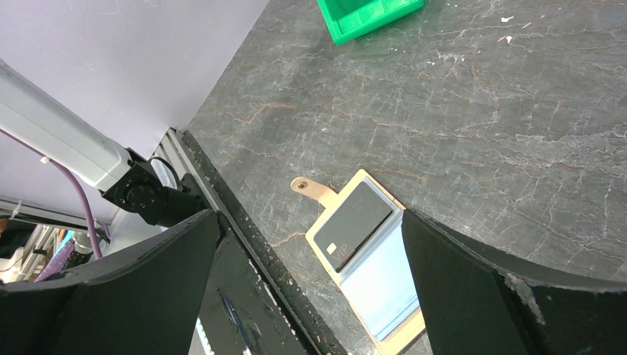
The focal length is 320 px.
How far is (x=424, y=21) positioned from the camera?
1.237 ft

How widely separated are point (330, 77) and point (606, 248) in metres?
0.350

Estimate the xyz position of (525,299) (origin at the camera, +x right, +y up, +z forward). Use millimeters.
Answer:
(43, -24, 64)

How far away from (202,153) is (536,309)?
61.3 centimetres

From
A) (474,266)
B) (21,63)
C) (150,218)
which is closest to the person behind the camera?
(474,266)

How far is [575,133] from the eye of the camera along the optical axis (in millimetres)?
243

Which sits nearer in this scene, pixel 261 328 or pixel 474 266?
pixel 474 266

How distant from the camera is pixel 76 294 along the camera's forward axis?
2.41 inches

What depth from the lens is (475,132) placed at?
0.292m

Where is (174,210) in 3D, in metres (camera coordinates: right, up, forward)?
(-0.209, -0.048, 0.485)

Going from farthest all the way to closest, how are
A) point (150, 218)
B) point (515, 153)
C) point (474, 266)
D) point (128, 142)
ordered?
point (128, 142) → point (150, 218) → point (515, 153) → point (474, 266)

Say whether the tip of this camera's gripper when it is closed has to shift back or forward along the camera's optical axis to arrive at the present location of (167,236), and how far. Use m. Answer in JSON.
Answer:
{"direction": "back", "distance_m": 0.043}

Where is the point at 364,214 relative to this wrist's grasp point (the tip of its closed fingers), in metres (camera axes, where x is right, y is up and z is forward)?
(0.054, -0.019, 0.176)

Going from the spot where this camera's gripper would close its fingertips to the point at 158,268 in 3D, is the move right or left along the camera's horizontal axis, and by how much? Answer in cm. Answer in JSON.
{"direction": "left", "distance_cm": 4.3}

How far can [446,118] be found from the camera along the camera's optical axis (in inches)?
12.43

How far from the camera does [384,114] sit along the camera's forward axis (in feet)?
1.203

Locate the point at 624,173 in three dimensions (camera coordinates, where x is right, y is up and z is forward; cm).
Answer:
(21.4, 0.4, 21.7)

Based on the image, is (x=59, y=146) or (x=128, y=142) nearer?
(x=59, y=146)

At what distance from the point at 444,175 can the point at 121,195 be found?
401 mm

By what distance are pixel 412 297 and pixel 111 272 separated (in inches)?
9.59

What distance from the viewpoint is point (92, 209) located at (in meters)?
0.744

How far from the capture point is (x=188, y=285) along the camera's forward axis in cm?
11.4

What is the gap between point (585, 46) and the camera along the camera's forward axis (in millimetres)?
260

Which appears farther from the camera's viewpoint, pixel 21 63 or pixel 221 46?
pixel 221 46

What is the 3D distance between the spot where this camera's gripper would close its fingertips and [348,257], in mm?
184

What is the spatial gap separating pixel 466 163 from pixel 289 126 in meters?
0.259

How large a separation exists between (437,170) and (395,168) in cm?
4.3
